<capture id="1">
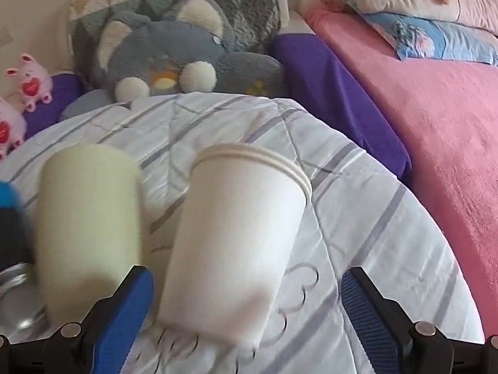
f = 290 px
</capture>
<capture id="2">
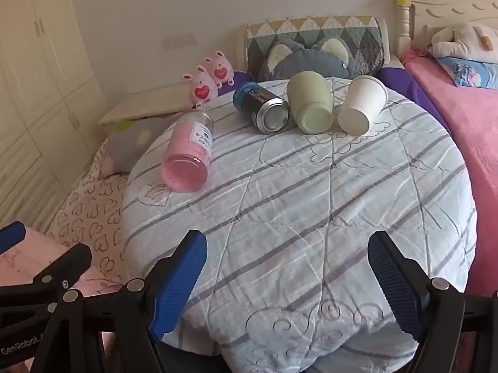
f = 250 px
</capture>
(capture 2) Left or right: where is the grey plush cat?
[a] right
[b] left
a
